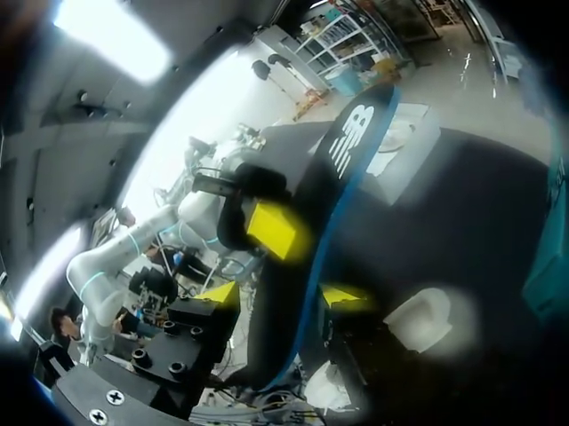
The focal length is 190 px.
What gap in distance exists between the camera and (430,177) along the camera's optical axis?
0.329m

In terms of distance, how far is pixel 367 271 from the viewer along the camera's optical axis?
1.156ft

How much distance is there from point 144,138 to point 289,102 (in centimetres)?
360.2

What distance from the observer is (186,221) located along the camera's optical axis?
0.343 meters

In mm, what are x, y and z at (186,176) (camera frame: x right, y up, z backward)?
(-844, 357, -1549)

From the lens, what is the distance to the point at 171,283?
3022 millimetres

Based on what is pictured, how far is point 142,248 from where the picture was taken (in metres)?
0.487

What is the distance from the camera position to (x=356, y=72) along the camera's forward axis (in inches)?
102.34

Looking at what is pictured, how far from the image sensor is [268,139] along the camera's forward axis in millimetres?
1845

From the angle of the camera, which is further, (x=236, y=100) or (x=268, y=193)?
(x=236, y=100)

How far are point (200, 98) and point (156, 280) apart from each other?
399.3 centimetres

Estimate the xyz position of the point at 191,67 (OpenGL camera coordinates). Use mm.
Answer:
(-2021, 3432, -3007)

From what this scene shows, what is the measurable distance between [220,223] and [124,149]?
480.8 centimetres

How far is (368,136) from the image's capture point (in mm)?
82

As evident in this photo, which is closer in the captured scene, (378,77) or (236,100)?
(378,77)

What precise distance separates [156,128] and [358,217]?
4.623m

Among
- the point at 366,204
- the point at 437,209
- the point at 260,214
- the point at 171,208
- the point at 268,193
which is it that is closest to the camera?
the point at 260,214

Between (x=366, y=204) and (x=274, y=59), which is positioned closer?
(x=366, y=204)

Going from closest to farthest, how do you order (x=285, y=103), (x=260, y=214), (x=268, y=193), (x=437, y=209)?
(x=260, y=214) < (x=268, y=193) < (x=437, y=209) < (x=285, y=103)

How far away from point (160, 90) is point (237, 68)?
1897 millimetres

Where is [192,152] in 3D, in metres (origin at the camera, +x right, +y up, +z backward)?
(-0.680, 0.498, -1.317)

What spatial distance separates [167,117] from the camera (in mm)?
3333

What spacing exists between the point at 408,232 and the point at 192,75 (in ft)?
15.945
